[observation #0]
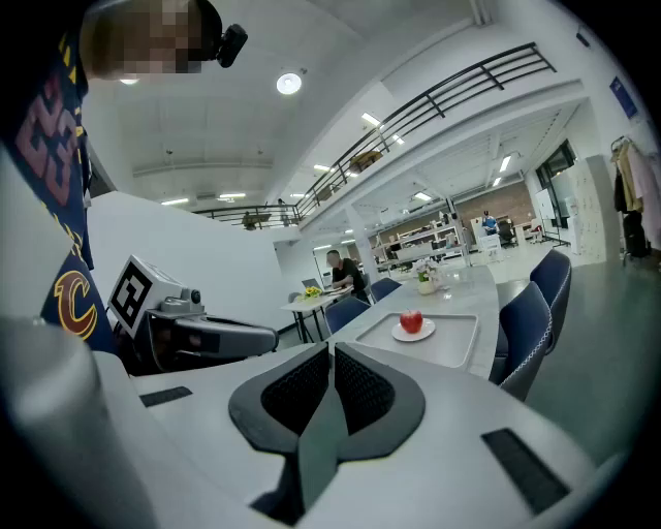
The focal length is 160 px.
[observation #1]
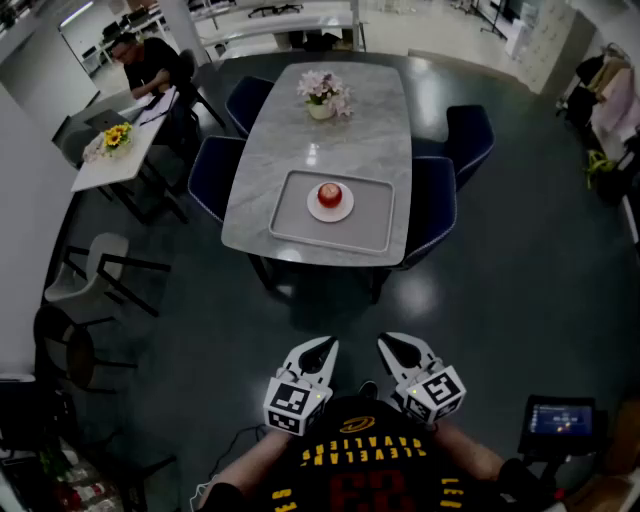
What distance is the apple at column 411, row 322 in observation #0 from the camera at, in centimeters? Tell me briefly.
Looks like 47cm.
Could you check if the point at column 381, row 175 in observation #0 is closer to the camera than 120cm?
No.
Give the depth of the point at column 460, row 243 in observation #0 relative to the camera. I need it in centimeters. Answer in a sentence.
Its depth is about 237cm.
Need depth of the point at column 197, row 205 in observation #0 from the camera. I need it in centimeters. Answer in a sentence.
That's 433cm.
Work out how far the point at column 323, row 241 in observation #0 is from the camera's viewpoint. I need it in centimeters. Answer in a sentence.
I'd estimate 610cm.
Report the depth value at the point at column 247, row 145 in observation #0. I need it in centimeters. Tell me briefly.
About 349cm.
